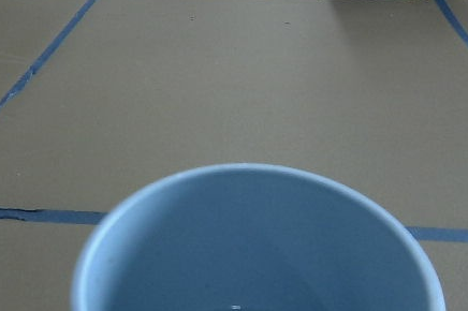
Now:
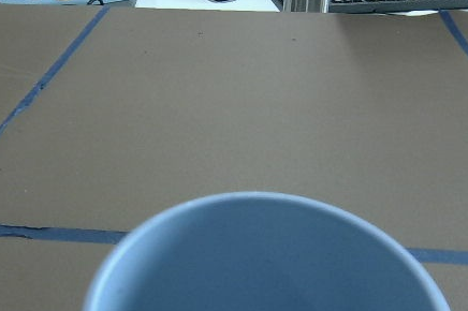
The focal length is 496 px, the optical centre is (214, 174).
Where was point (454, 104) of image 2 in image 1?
[447, 86]
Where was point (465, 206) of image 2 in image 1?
[457, 185]
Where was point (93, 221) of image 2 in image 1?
[87, 203]
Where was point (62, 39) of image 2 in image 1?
[54, 24]
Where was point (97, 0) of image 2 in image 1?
out of view
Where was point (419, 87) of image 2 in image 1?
[412, 69]
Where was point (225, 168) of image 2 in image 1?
[219, 151]
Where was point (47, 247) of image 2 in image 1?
[41, 229]
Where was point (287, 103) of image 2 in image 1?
[280, 86]
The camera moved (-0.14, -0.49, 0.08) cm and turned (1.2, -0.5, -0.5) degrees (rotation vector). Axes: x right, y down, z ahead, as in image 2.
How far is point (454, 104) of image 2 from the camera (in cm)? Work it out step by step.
Match in image 1: (447, 86)
Lens distortion: small
With the camera's turn undone = (447, 86) rotated by (-1.2, 0.5, 0.5) degrees = (452, 98)
Disparity in y = 98 - 104 = -6 px, too small to triangulate
Depth by eye ≈ 41.0 cm
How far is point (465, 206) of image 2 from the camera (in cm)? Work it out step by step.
Match in image 1: (457, 185)
Lens distortion: small
With the camera's turn undone = (457, 185) rotated by (-1.2, 0.5, 0.5) degrees = (462, 198)
Disparity in y = 198 - 206 = -8 px, too small to triangulate
Depth by eye ≈ 30.3 cm
